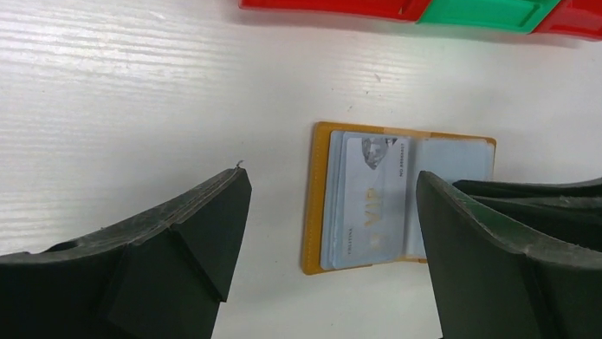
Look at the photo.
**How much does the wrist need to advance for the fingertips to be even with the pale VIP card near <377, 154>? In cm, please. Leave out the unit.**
8.1

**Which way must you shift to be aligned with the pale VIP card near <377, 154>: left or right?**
right

